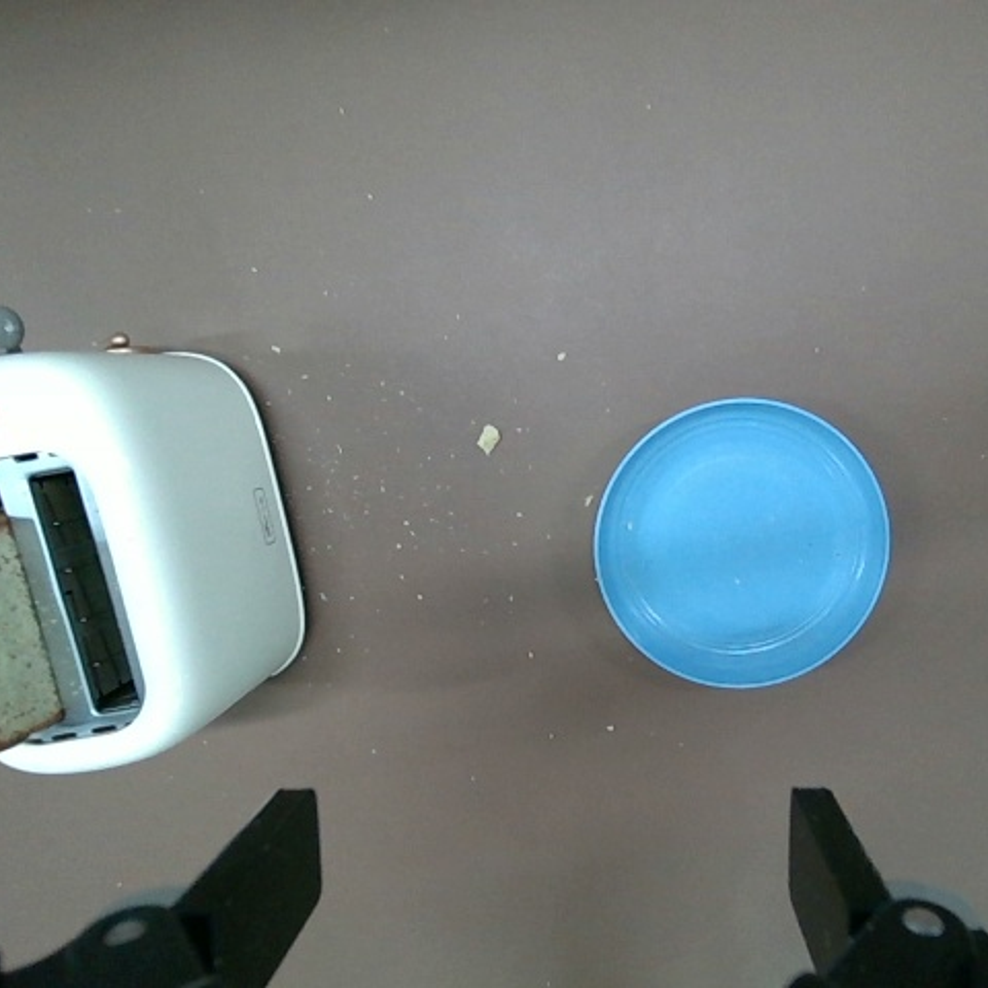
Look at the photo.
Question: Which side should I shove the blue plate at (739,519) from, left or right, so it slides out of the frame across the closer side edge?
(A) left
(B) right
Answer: (A)

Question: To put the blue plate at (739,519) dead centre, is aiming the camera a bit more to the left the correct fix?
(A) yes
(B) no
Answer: (B)

